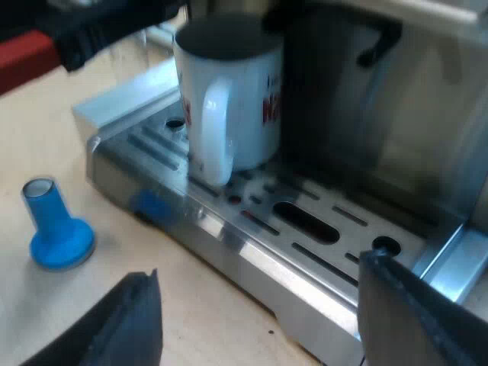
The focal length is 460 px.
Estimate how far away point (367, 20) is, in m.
0.302
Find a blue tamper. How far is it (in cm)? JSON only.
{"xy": [58, 232], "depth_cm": 37.3}
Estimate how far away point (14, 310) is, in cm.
35.5
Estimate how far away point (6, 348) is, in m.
0.333
